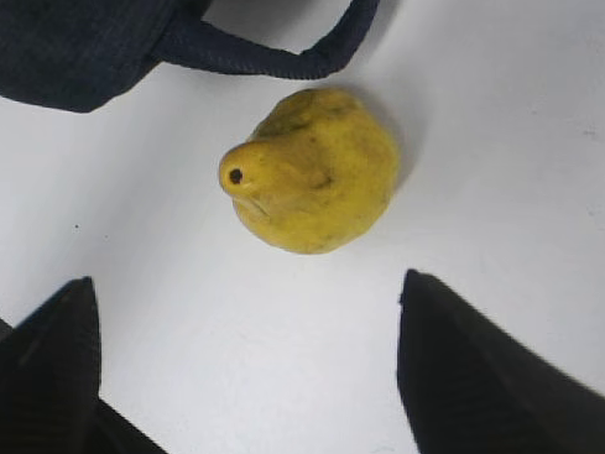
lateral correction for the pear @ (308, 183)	2.5 cm right
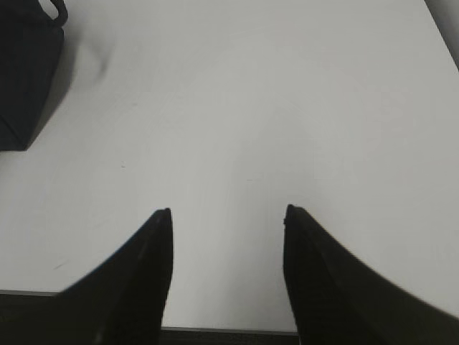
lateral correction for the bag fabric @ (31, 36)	23.7 cm left
